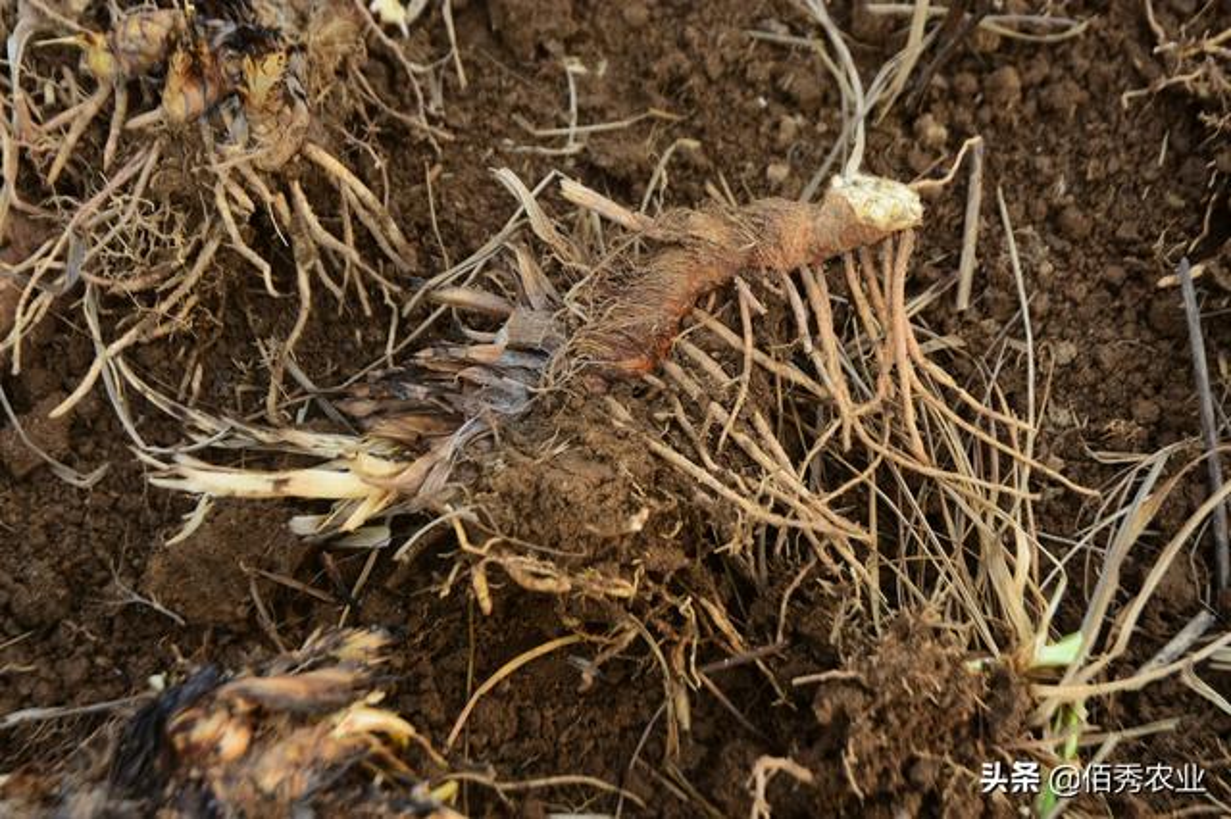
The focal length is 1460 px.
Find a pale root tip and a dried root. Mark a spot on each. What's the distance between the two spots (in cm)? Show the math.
Pale root tip: pixel (879, 200), depth ≈ 37.1 cm
Dried root: pixel (699, 406), depth ≈ 37.0 cm
Difference in the image plane ≈ 6.9 cm
Depth difference = 37.1 - 37.0 = 0.1 cm
Total distance = sqrt(difference in the image plane^2 + depth difference^2) = sqrt(6.9^2 + 0.1^2) = 6.9 cm
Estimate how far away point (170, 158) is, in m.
0.384
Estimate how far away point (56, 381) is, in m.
0.396
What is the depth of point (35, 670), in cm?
37.1
